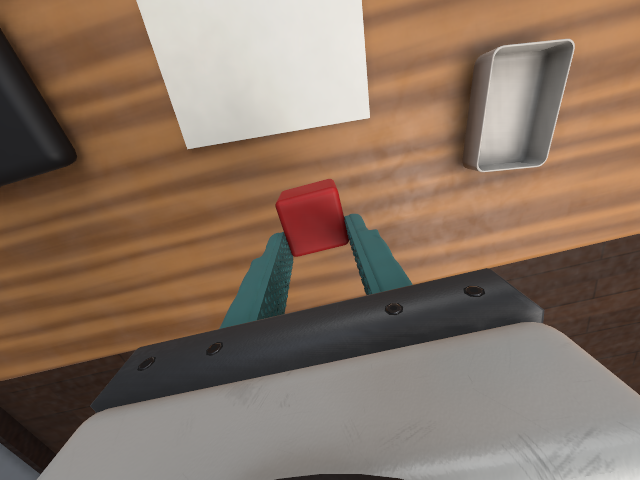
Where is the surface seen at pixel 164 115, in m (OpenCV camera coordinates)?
(-0.179, -0.143, 0.293)

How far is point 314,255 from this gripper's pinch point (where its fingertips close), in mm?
183

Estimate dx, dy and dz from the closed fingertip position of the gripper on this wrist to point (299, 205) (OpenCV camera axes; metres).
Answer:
(-0.012, -0.022, -0.016)

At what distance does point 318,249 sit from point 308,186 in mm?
48

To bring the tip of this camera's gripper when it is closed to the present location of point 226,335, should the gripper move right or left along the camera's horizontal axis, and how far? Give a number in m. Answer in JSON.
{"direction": "left", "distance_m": 0.026}

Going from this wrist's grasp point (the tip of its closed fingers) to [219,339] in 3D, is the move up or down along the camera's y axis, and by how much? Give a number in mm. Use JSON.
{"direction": "down", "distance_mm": 30}

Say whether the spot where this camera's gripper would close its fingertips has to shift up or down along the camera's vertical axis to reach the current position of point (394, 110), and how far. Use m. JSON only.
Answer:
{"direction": "up", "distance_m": 0.150}

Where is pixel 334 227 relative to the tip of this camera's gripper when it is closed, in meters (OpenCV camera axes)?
(0.011, -0.008, -0.010)

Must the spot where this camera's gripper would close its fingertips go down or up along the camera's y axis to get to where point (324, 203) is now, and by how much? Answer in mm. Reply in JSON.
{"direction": "up", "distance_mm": 23}

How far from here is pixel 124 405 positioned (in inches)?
2.44

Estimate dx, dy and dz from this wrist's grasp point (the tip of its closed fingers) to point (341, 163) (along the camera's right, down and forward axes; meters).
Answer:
(0.028, -0.095, 0.132)

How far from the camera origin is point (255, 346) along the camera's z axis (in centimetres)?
6.7

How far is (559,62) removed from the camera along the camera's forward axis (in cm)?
26.1

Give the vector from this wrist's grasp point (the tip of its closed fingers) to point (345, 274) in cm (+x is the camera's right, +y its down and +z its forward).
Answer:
(4.0, 5.3, 19.6)

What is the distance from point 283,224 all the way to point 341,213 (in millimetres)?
41

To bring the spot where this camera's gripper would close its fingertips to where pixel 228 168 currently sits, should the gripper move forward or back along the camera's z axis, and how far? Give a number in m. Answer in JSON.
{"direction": "forward", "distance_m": 0.132}

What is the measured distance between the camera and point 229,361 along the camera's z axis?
6.5 centimetres

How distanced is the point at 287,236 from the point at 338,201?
43 millimetres

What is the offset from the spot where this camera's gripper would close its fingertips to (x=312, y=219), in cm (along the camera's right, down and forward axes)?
(-0.4, -1.3, -1.2)

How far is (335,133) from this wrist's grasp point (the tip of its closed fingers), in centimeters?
17.4
